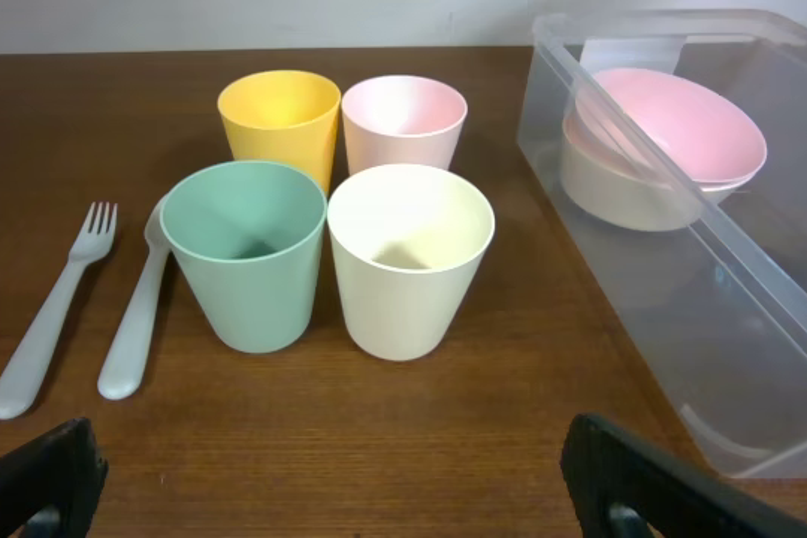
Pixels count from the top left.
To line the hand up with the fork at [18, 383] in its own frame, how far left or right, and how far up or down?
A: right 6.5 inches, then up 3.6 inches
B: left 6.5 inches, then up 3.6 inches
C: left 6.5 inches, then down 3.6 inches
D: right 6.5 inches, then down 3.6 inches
C: left 6.5 inches, then down 3.6 inches
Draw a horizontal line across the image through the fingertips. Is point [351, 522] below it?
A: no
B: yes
B: yes
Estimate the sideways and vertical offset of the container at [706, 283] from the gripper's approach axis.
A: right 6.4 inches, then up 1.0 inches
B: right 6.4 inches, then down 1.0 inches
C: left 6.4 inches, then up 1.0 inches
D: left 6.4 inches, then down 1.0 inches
B: right 6.4 inches, then down 1.0 inches
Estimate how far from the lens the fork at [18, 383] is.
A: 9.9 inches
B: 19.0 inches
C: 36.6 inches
A: 9.9 inches
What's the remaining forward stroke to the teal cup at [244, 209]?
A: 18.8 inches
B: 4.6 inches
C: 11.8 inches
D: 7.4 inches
D: 7.4 inches
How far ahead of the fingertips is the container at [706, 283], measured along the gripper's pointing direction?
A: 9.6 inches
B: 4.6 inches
B: 4.6 inches
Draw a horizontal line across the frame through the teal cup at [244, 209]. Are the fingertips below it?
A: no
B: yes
B: yes
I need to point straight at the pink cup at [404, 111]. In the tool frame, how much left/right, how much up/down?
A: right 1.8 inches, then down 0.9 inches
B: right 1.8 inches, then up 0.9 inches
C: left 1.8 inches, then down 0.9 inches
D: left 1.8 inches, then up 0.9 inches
B: right 1.8 inches, then up 0.9 inches
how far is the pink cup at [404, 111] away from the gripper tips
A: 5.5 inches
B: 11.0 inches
B: 11.0 inches
